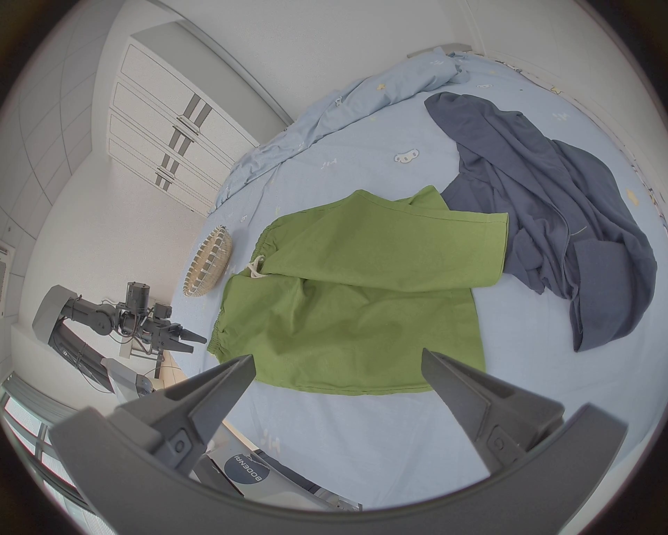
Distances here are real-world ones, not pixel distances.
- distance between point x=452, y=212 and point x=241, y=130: 1.51 metres
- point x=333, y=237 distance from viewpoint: 0.28 metres
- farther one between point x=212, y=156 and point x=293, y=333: point x=212, y=156
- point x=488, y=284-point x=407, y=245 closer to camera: point x=488, y=284
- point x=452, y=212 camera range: 0.20 metres
